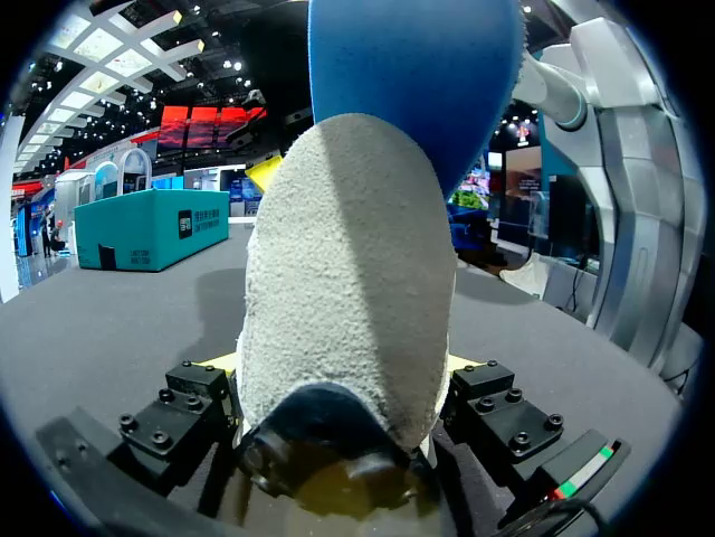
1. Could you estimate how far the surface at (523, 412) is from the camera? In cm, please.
approximately 4.5cm
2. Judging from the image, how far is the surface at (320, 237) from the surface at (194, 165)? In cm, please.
approximately 609.1cm
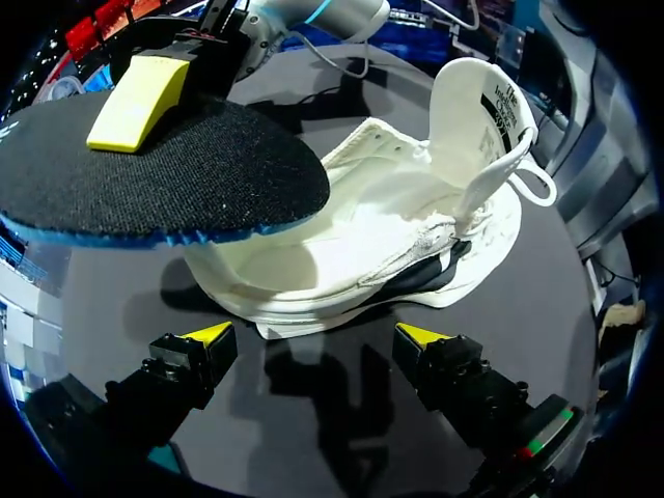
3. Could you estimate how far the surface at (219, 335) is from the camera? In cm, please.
approximately 8.2cm
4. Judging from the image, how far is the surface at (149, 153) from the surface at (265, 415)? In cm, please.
approximately 19.6cm
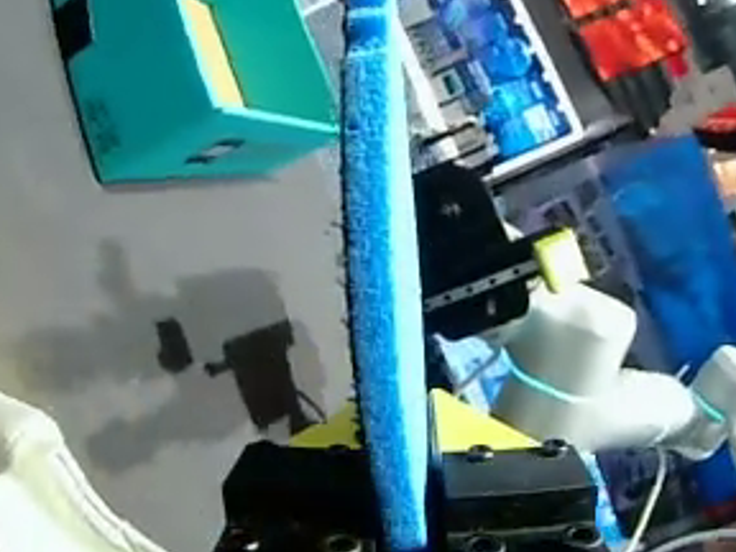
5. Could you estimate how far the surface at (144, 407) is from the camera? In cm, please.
approximately 40.2cm
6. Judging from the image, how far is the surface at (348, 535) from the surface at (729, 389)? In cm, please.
approximately 67.0cm
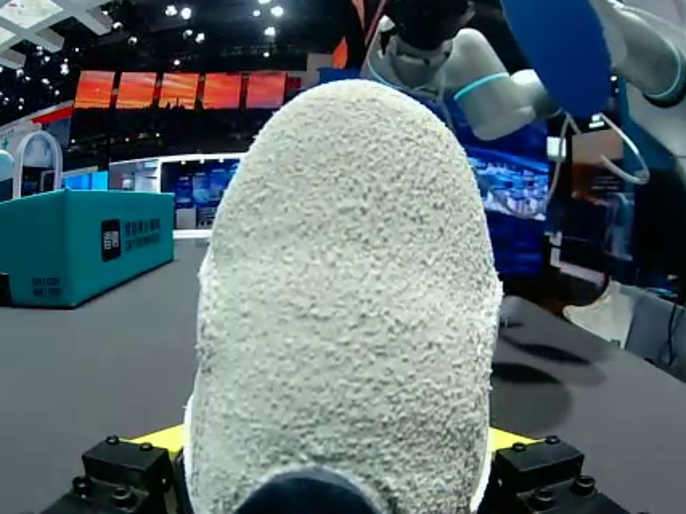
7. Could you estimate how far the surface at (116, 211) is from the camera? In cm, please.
approximately 41.1cm
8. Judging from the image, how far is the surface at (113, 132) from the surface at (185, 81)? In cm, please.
approximately 148.7cm
